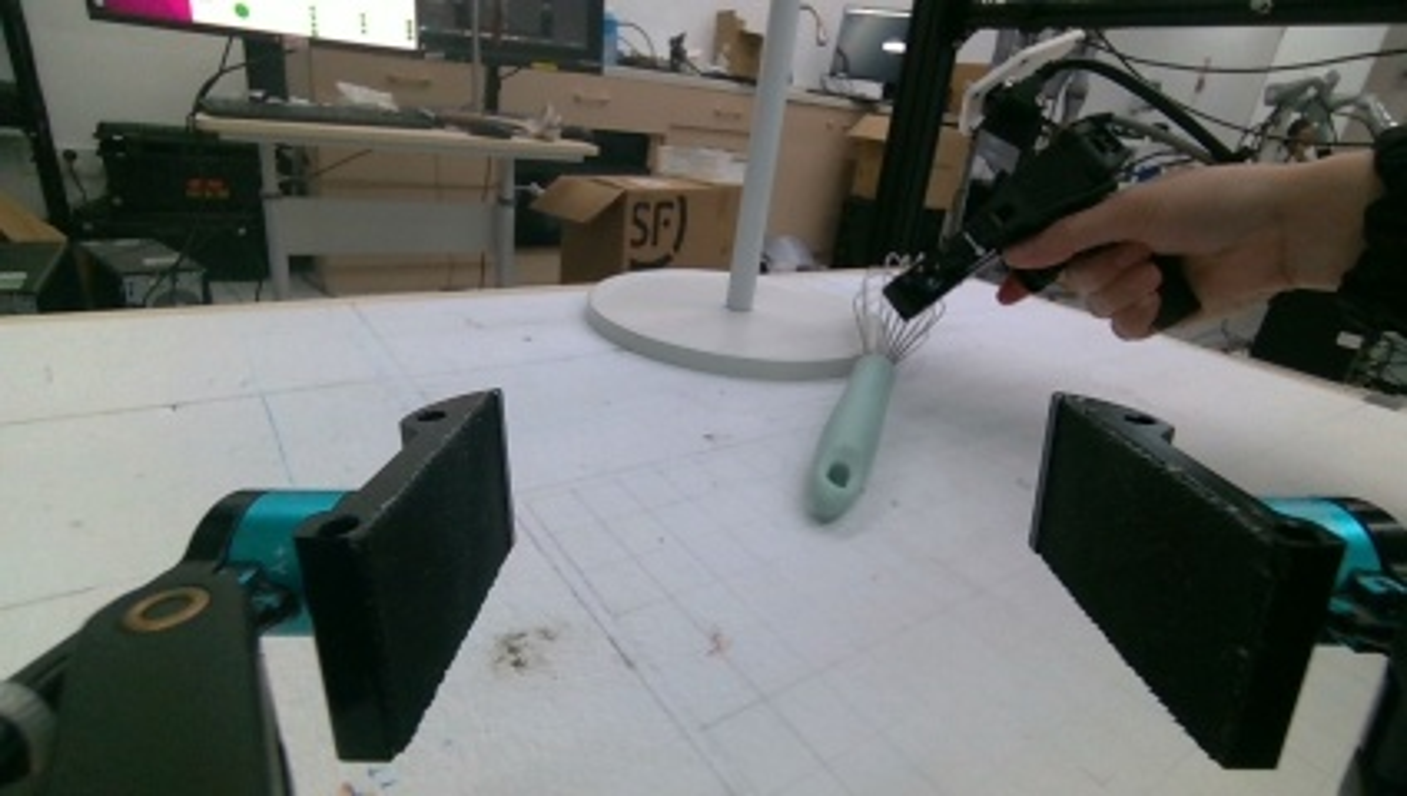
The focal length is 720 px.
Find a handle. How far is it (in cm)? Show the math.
Location: (841, 459)
Edge pixels: (824, 430), (875, 445)
Size in the image = √((875 − 824)² + (445 − 430)²) = 53 px
Physical size ≈ 2.3 cm
Depth = focal length × physical size / size in the image = 720 × 2.3 / 53 = 31.2 cm
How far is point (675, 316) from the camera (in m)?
0.48
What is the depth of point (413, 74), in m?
2.22
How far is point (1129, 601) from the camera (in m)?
0.09
